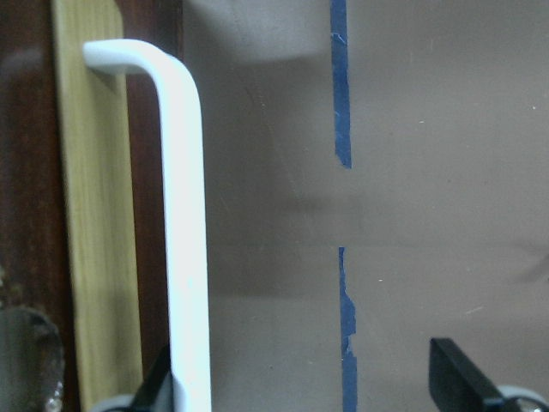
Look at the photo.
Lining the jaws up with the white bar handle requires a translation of 6.3 centimeters to the left and 11.0 centimeters up.
